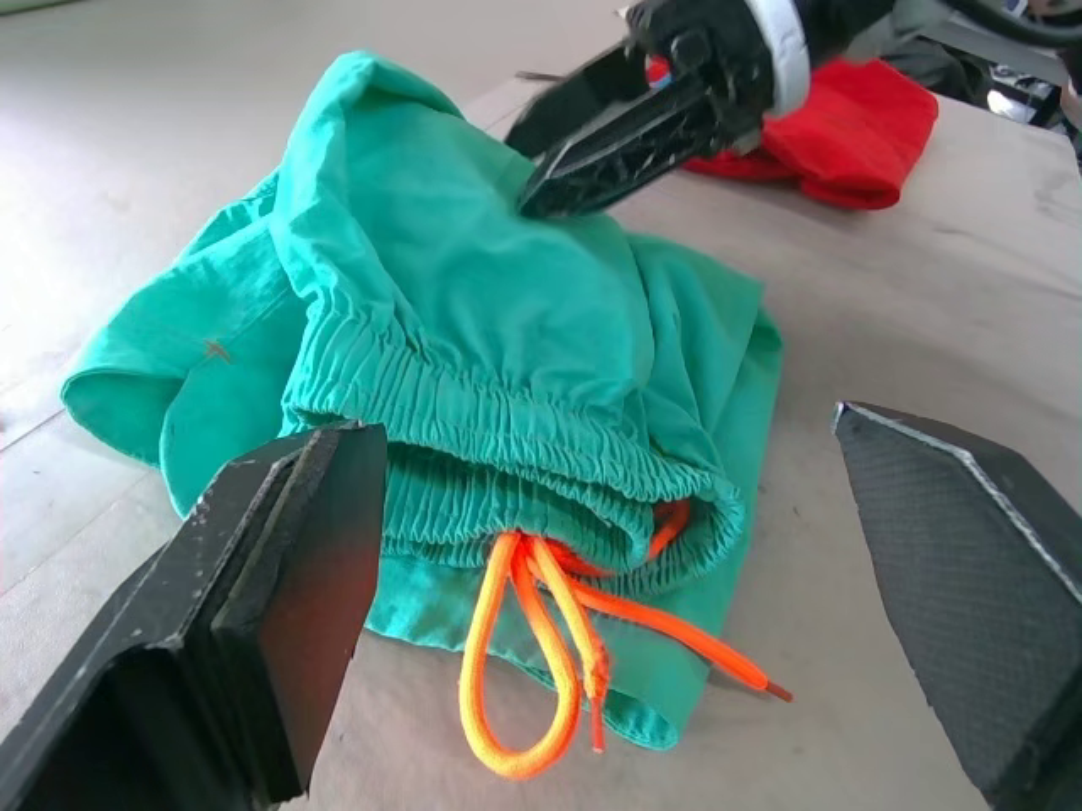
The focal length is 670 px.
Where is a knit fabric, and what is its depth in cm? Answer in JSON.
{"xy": [565, 375], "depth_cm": 16.5}
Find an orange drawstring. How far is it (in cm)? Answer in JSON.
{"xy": [528, 558], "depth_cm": 14.6}
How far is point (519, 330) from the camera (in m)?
0.17
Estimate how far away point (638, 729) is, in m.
0.15
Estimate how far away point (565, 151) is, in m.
0.20
